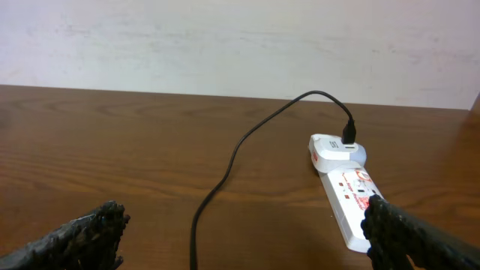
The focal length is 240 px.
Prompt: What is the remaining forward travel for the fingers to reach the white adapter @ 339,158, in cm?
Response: ~21.7 cm

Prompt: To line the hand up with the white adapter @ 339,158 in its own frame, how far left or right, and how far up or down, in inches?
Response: right 5.4 in; down 3.8 in

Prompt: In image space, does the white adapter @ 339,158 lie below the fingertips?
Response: no

